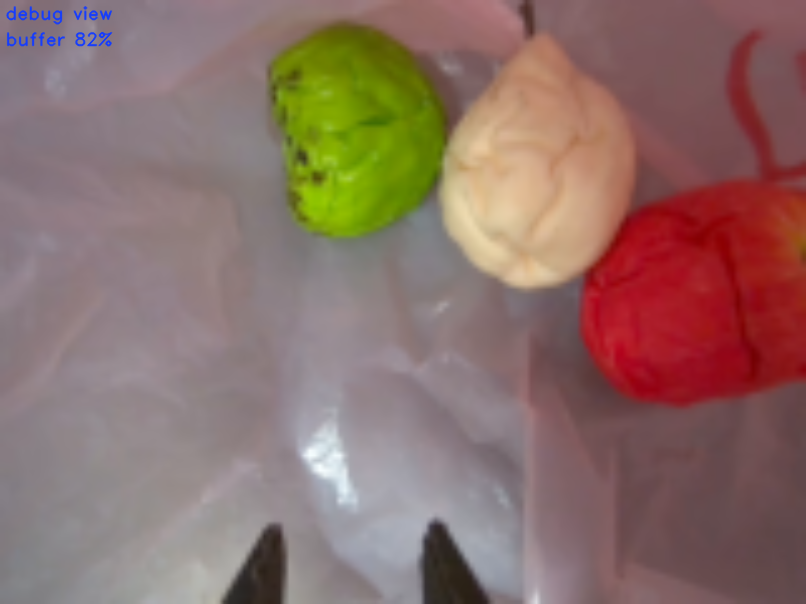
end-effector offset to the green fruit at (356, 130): 0.01 m to the right; 0.07 m up; 0.10 m forward
